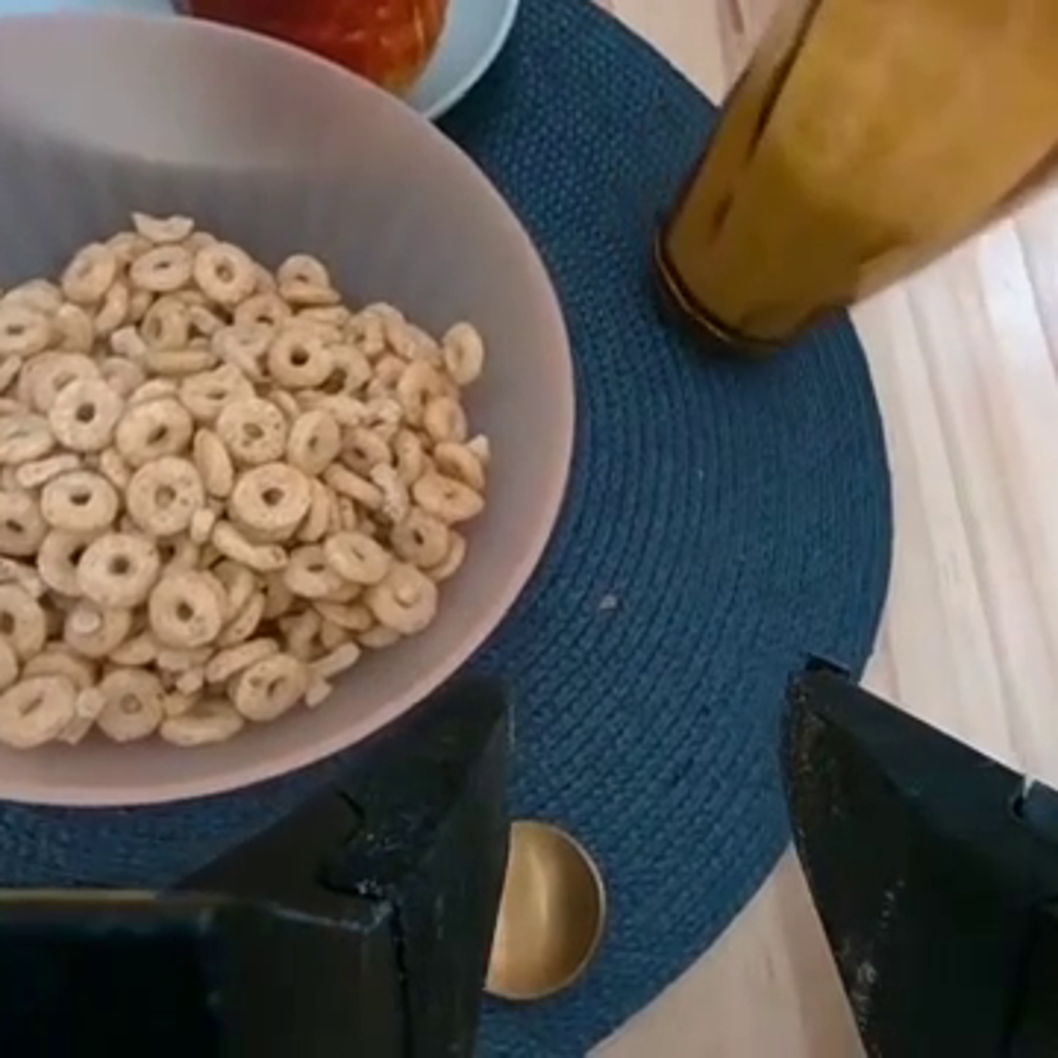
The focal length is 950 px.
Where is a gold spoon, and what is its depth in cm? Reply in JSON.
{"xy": [553, 900], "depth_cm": 22.8}
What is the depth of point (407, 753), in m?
0.080
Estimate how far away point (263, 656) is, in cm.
20.7
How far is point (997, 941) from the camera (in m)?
0.065
